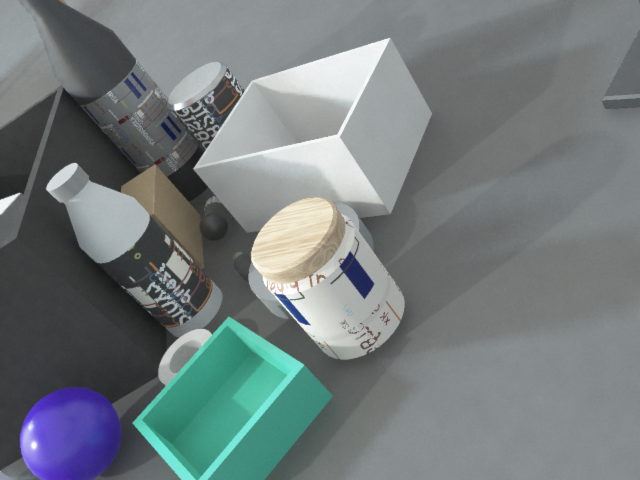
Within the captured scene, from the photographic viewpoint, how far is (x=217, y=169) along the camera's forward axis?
622 mm

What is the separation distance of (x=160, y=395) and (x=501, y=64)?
16.40 inches

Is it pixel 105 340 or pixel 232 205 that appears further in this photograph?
pixel 232 205

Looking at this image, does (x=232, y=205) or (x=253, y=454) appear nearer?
(x=253, y=454)

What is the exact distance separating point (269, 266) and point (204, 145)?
0.321 metres

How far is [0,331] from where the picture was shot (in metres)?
0.543

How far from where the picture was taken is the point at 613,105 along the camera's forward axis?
0.522 m

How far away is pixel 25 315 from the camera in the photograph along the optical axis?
53.9 centimetres

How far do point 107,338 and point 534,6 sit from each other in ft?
1.652

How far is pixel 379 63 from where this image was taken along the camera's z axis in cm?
58.9

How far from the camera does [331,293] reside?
1.456 ft

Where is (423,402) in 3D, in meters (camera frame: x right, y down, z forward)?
(0.063, 0.100, 0.434)

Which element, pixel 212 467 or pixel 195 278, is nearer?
pixel 212 467

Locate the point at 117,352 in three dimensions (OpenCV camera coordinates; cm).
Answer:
(-16.5, 9.2, 57.5)

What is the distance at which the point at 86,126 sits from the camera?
2.406ft

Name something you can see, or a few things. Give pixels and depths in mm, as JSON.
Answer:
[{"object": "tray", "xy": [226, 406], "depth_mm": 521}, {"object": "bin", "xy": [312, 112], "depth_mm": 705}]

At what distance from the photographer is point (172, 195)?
0.709 metres

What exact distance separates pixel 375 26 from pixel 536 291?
0.507 meters
